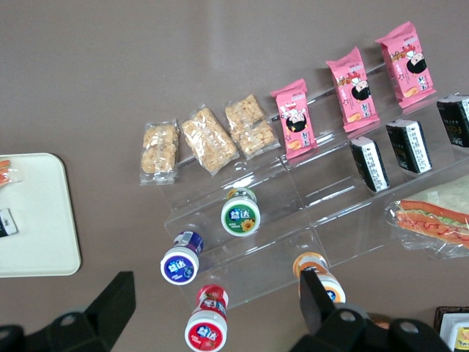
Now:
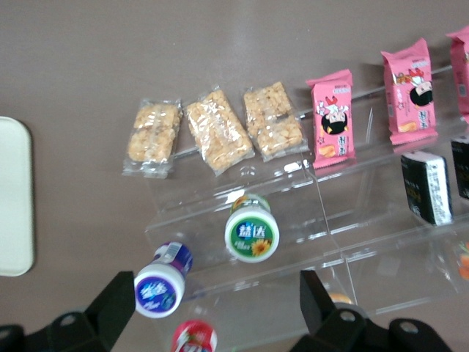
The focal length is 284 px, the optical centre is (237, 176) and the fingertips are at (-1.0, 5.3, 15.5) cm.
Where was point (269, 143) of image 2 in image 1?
[249, 145]
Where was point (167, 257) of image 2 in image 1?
[183, 242]
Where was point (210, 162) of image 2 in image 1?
[206, 166]
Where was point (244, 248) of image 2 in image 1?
[236, 226]
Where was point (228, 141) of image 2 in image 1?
[217, 147]
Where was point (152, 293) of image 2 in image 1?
[177, 267]
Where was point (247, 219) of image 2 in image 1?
[235, 206]
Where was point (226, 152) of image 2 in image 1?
[217, 157]
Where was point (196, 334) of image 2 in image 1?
[211, 294]
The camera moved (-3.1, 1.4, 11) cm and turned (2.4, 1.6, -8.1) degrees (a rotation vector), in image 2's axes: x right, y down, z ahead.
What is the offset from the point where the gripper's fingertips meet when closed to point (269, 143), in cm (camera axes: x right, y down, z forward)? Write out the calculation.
Same point in image 1: (249, 145)
Lens distortion: small
With the camera's turn undone = (249, 145) rotated by (-2.4, -1.6, 8.1) degrees = (244, 158)
Disparity in x = 244 - 269 = -25 px
Pixels from centre = 244 - 237 = 7 px
Depth = (focal length · move right - pixels from centre · move ahead) / disparity = (284 · (-3.1) - 7 · 11) / (-25) = (-880.4 - 77) / (-25) = -957.4 / (-25) = 38.3 cm
Right of the camera = (x - centre x) · depth / focal length = (269 - 237) · 38.3 / 284 = 4.3 cm
Down from the camera = (y - centre y) · depth / focal length = (143 - 176) · 38.3 / 284 = -4.5 cm
Offset = (right, down, depth) - fingertips = (4.3, -4.5, 38.3) - (-1.0, 5.3, 15.5) = (5.3, -9.8, 22.8) cm
Between the fingers? no
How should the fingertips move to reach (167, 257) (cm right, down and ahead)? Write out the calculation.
Same point in image 1: (183, 242)
Lens distortion: small
With the camera's turn undone = (183, 242) rotated by (-2.4, -1.6, 8.1) degrees = (164, 246)
Disparity in y = 246 - 257 = -11 px
Pixels from centre = 246 - 176 = 70 px
Depth = (focal length · move down - pixels from centre · move ahead) / disparity = (284 · 1.4 - 70 · 11) / (-11) = (397.6 - 770) / (-11) = -372.4 / (-11) = 33.9 cm
Right of the camera ≈ -8.4 cm
Down from the camera ≈ 9.8 cm
Offset = (right, down, depth) - fingertips = (-8.4, 9.8, 33.9) - (-1.0, 5.3, 15.5) = (-7.4, 4.5, 18.4) cm
Between the fingers? no
